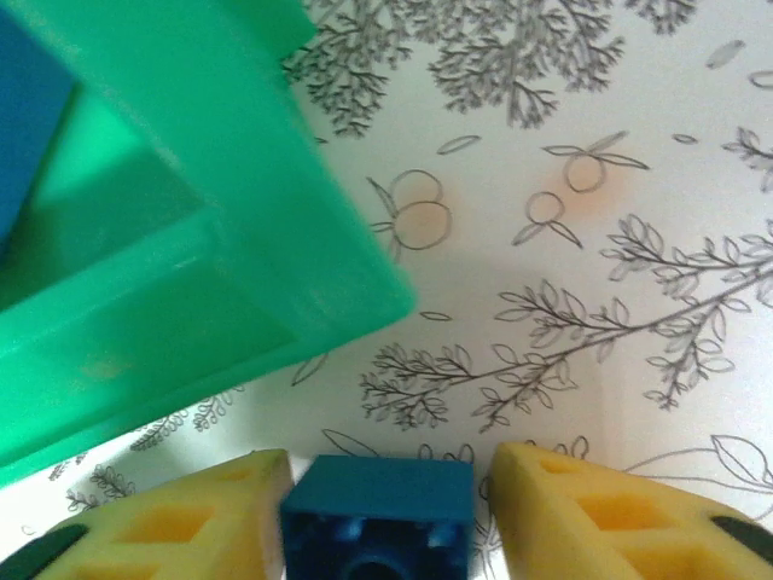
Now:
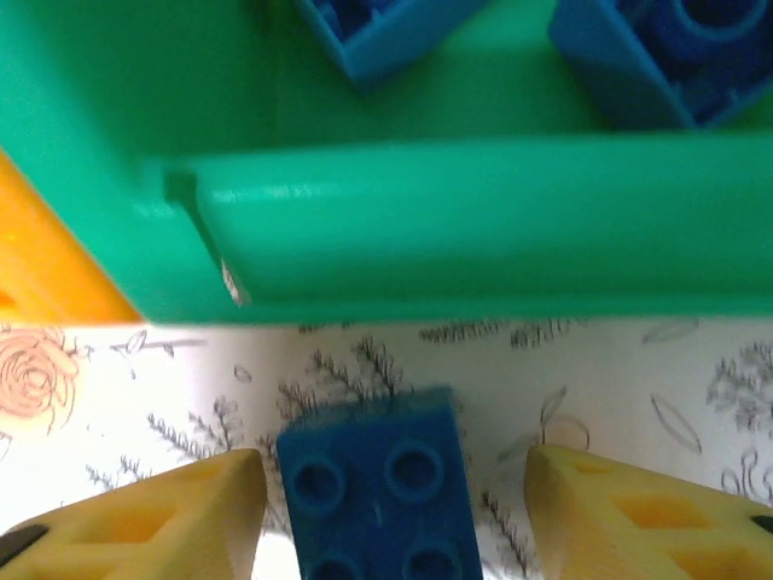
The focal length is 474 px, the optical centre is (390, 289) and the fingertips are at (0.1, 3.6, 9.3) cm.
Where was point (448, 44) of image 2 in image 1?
[36, 205]
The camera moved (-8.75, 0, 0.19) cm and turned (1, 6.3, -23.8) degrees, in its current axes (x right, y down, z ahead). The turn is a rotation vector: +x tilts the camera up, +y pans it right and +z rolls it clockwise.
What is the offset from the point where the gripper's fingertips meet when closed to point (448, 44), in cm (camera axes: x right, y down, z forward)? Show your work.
In image 1: (36, 205)
Lens distortion: small
With the camera's turn undone = (36, 205) rotated by (-1, -6.3, 23.8) degrees = (22, 48)
Parallax in x = 22 - 448 = -426 px
Pixels from centre = 22 - 390 = -368 px
Depth = (focal length × move right - pixels from centre × move ahead) / parallax = (474 × (-8.75) - (-368) × 0.19) / (-426) = (-4147.5 - (-69.92)) / (-426) = -4077.58 / (-426) = 9.6 cm
Right of the camera = (x - centre x) × depth / focal length = (448 - 390) × 9.6 / 474 = 1.2 cm
Down from the camera = (y - centre y) × depth / focal length = (44 - 289) × 9.6 / 474 = -5.0 cm
From the fingertips = (right, down, depth) - fingertips = (1.2, -5.0, 9.6) - (0.1, 3.6, 9.3) = (1.1, -8.6, 0.3) cm
Between the fingers? no
